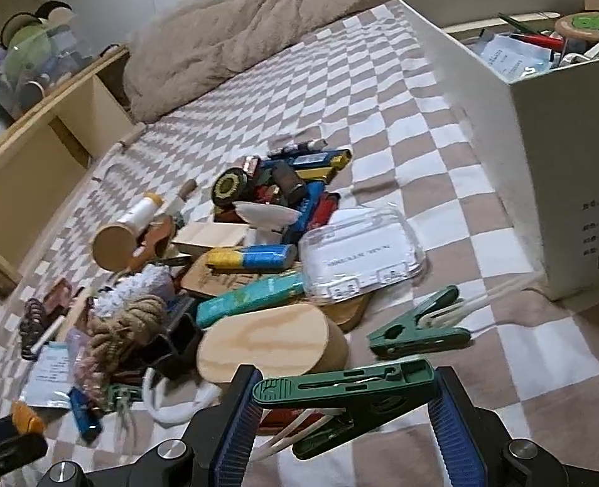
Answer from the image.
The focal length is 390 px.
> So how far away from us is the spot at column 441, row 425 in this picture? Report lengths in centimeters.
9.6 centimeters
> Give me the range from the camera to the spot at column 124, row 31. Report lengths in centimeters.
129.0 centimeters
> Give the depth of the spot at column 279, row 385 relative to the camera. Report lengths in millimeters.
108 millimeters
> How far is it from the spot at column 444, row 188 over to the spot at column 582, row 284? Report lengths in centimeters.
13.1 centimeters
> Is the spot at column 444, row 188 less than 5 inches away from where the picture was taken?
no
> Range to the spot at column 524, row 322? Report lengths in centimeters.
15.4 centimeters
